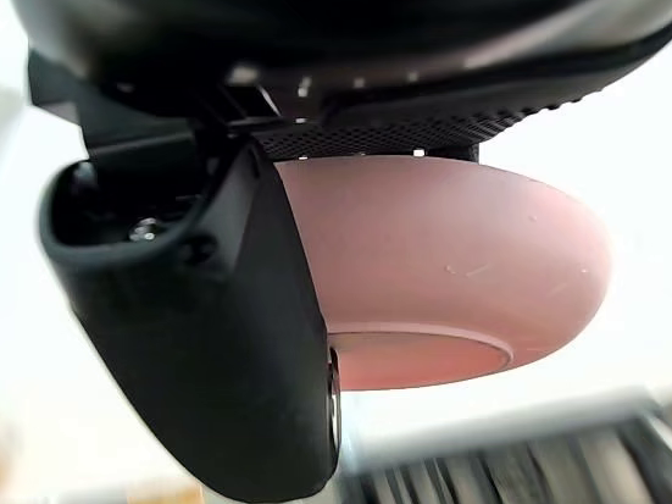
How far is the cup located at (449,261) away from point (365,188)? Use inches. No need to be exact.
Just about 1 in.

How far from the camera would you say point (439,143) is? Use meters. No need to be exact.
Looks like 0.08 m.

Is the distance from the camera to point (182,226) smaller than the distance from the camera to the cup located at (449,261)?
Yes.

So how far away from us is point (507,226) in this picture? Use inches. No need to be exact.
Around 3 in.

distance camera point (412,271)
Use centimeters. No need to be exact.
I'd say 8 cm.

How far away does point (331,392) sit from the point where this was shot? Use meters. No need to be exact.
Roughly 0.08 m from the viewpoint.

